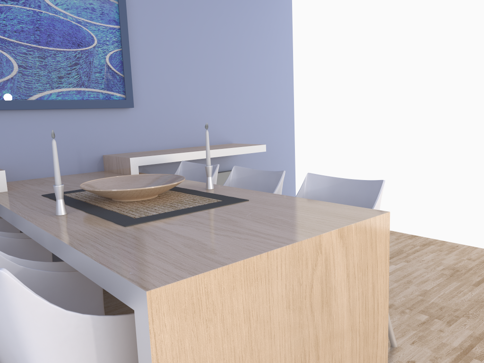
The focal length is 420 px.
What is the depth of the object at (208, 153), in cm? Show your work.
Edge pixels: (208, 124), (209, 189)
Actual span ~ 34.0 cm
Span in the image = sqrt((209 - 208)**2 + (189 - 124)**2) = 65 px
Distance = focal length * actual span / span in the image = 420 * 34.0 / 65 = 219.7 cm
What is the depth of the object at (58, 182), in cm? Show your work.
Edge pixels: (53, 131), (60, 215)
Actual span ~ 34.5 cm
Span in the image = sqrt((60 - 53)**2 + (215 - 131)**2) = 84 px
Distance = focal length * actual span / span in the image = 420 * 34.5 / 84 = 172.5 cm
